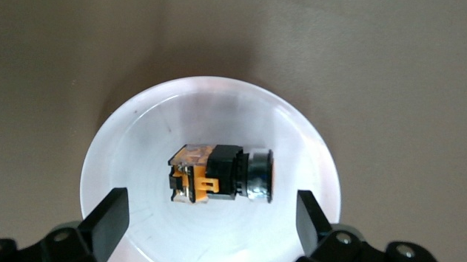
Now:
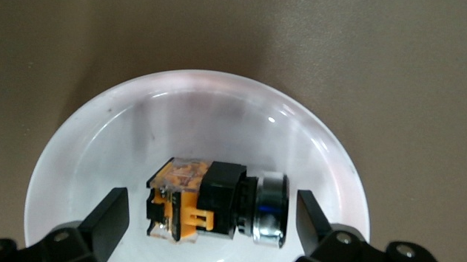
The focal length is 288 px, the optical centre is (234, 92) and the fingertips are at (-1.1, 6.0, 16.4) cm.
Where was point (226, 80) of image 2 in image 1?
[222, 83]
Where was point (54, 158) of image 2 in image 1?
[98, 150]
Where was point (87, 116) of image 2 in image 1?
[120, 117]
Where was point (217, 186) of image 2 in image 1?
[220, 161]
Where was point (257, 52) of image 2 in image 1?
[244, 58]
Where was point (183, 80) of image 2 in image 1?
[189, 84]
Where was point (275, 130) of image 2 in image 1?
[263, 117]
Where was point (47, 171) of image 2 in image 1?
[94, 160]
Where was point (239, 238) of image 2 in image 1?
[238, 197]
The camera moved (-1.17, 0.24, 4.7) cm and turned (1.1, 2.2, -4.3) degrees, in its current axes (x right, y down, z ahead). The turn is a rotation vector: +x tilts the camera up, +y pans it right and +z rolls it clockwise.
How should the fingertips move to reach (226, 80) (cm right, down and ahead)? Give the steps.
Match in image 1: (222, 83)
Lens distortion: small
Without the rotation = (222, 83) rotated by (-1.1, -2.2, 4.3) degrees = (211, 87)
Parallax in x = 211 - 226 = -15 px
Pixels from centre = 211 - 234 = -23 px
Depth = (focal length × move right - pixels from centre × move ahead) / parallax = (288 × (-1.17) - (-23) × 4.7) / (-15) = (-336.96 - (-108.1)) / (-15) = -228.86 / (-15) = 15.3 cm
Right of the camera = (x - centre x) × depth / focal length = (226 - 234) × 15.3 / 288 = -0.4 cm
Down from the camera = (y - centre y) × depth / focal length = (80 - 92) × 15.3 / 288 = -0.6 cm
Offset = (right, down, depth) - fingertips = (-0.4, -0.6, 15.3) - (-1.1, 6.0, 16.4) = (0.7, -6.6, -1.1) cm
Between the fingers? no
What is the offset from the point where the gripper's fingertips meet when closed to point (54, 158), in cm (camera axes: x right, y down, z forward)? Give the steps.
Match in image 1: (98, 150)
Lens distortion: small
Without the rotation = (98, 150) rotated by (-1.1, -2.2, 4.3) degrees = (79, 146)
Parallax in x = 79 - 54 = 25 px
Pixels from centre = 79 - 234 = -155 px
Depth = (focal length × move right - pixels from centre × move ahead) / parallax = (288 × (-1.17) - (-155) × 4.7) / 25 = (-336.96 - (-728.5)) / 25 = 391.54 / 25 = 15.7 cm
Right of the camera ≈ -10.0 cm
Down from the camera ≈ 3.6 cm
Offset = (right, down, depth) - fingertips = (-10.0, 3.6, 15.7) - (-1.1, 6.0, 16.4) = (-8.9, -2.4, -0.7) cm
Between the fingers? no
